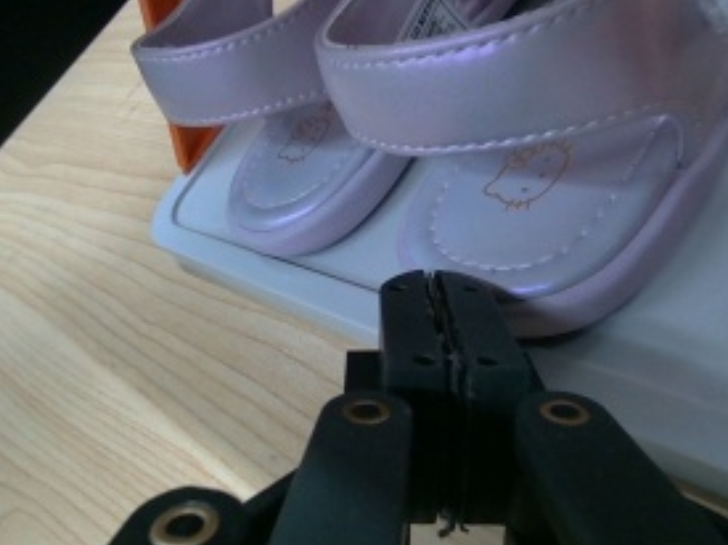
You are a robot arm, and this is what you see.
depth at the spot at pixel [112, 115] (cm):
33.5
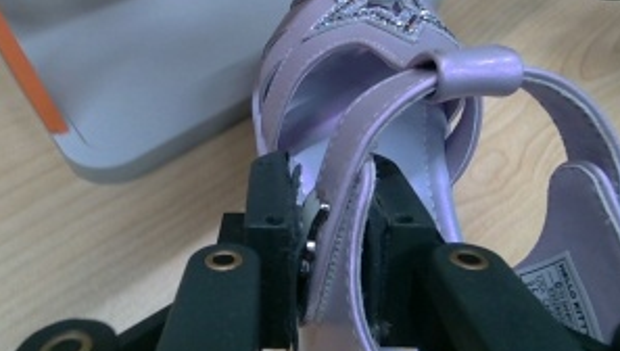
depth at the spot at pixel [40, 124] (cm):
19.9
